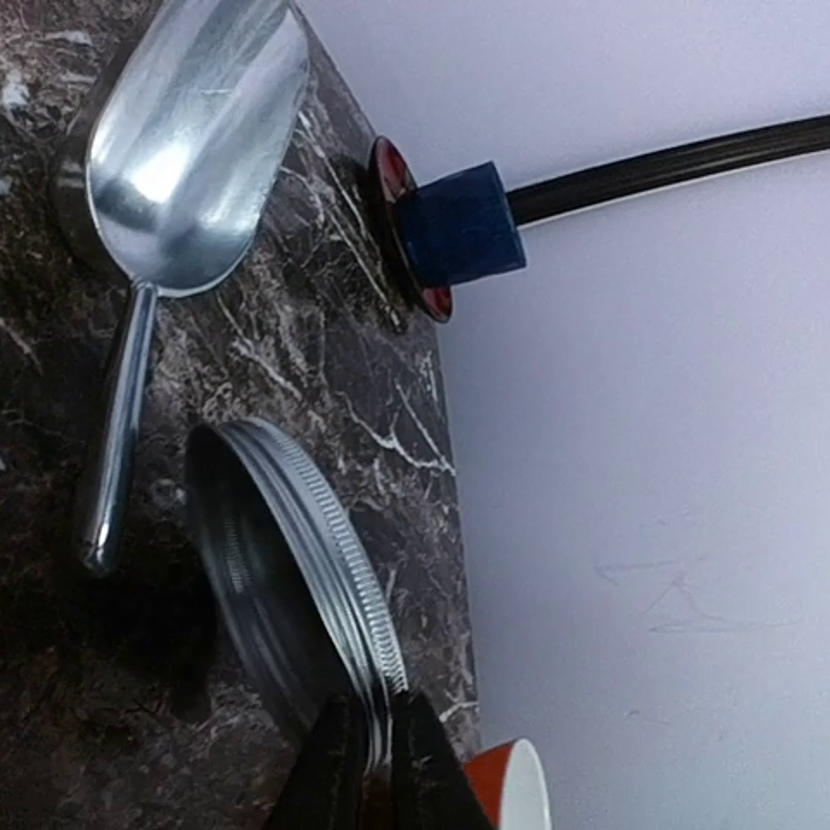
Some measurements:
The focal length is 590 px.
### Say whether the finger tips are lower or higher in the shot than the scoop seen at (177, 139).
lower

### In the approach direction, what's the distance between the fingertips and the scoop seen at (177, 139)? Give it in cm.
9.4 cm

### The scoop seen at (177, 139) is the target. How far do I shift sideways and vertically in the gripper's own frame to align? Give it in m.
left by 0.053 m and up by 0.093 m

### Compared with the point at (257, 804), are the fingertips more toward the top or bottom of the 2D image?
top

